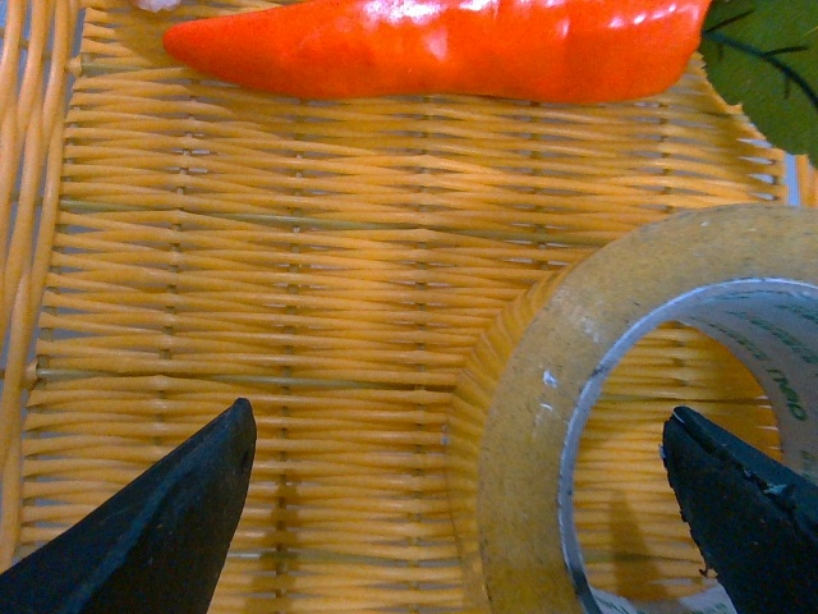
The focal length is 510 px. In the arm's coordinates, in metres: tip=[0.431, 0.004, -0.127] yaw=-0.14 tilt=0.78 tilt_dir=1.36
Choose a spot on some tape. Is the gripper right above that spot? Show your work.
Tape: pixel (537, 424)
Spot straight below the gripper: (452, 421)
Gap right in the image ≈ 0.011 m
Gap up in the image ≈ -0.001 m
Image right, in the arm's axes = (cos(yaw), sin(yaw)) = (cos(-0.14), sin(-0.14)) = (0.990, -0.140)
Image up, in the arm's axes = (-sin(yaw), cos(yaw)) = (0.140, 0.990)
Move = gap right * image right + gap up * image up = 0.011 * (0.990, -0.140) + (-0.001) * (0.140, 0.990) = (0.011, -0.003) m
Target = tip + move = (0.431, 0.004) + (0.011, -0.003) = (0.442, 0.001) m
Length of the move = sqrt(0.011^2 + (-0.003)^2) = 0.011 m
Lined up (within 0.02 m)? 0.011 < 0.02, so yes
